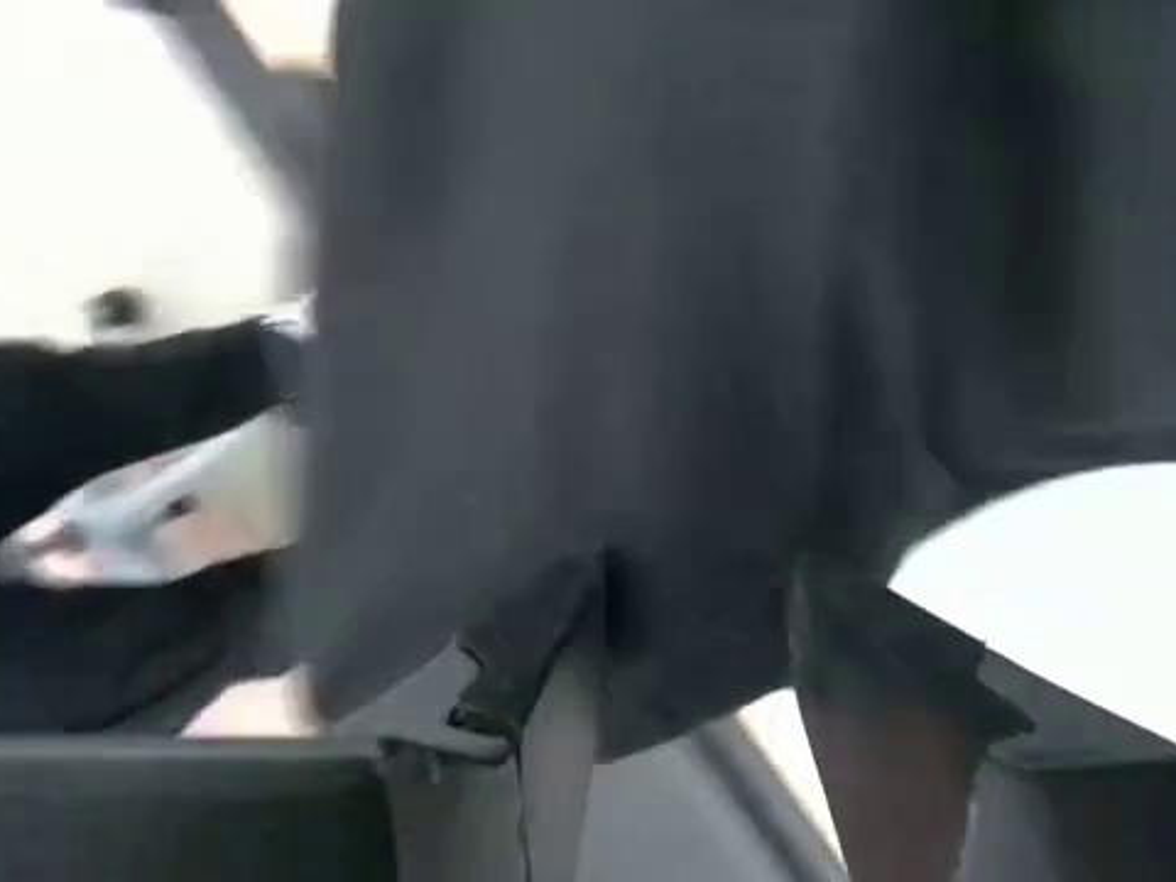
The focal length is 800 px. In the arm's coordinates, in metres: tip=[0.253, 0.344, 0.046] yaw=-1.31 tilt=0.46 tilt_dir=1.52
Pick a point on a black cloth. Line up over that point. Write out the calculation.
Black cloth: pixel (812, 268)
Spot straight below the gripper: (742, 530)
Gap right in the image: about 0.007 m
Gap up in the image: about 0.042 m
Image right, in the arm's axes = (cos(yaw), sin(yaw)) = (cos(-1.31), sin(-1.31)) = (0.258, -0.966)
Image up, in the arm's axes = (-sin(yaw), cos(yaw)) = (0.966, 0.258)
Move = gap right * image right + gap up * image up = 0.007 * (0.258, -0.966) + 0.042 * (0.966, 0.258) = (0.042, 0.004) m
Target = tip + move = (0.253, 0.344) + (0.042, 0.004) = (0.295, 0.348) m
Length of the move = sqrt(0.042^2 + 0.004^2) = 0.042 m
Lined up already (within 0.02 m)? 0.042 >= 0.02, so no
